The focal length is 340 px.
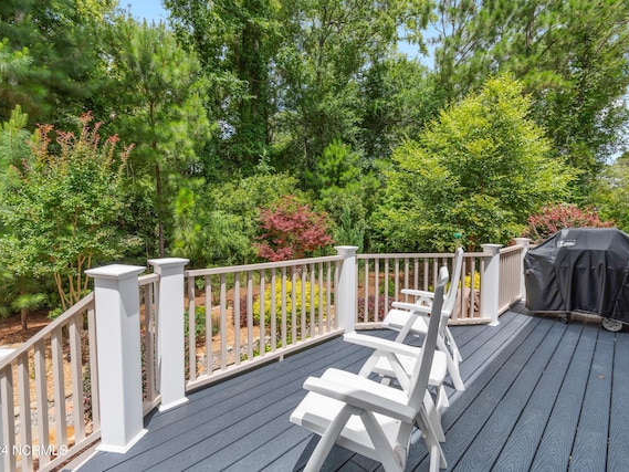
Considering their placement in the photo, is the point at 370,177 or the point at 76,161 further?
the point at 370,177

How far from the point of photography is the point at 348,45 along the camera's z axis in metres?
11.5

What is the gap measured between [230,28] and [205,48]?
1.04 metres

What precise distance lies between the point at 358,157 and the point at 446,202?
4.13 m

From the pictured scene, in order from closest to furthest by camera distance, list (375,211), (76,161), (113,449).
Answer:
(113,449) → (76,161) → (375,211)

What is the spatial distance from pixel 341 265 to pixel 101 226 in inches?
188

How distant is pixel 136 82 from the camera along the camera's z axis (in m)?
6.62

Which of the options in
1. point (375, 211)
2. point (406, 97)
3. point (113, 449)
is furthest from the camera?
point (406, 97)

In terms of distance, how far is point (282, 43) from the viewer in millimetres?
11110

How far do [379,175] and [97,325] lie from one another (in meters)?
9.48

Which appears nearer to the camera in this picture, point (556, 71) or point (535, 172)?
point (535, 172)

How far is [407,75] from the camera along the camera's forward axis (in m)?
11.9

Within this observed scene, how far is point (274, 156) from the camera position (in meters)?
11.6

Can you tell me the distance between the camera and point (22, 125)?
5406mm

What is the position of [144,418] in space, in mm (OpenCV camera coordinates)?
(-1082, 1161, 2189)

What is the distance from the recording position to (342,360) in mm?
3083

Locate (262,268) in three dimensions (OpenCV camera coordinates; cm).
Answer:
(-43, 26, 282)

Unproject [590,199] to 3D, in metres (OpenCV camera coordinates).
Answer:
(7.92, -1.05, 9.55)

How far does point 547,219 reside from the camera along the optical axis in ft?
19.9

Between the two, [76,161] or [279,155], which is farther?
[279,155]

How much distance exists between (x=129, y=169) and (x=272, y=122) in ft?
19.2

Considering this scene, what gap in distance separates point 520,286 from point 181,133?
21.8ft

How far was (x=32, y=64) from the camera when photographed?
6.01 metres
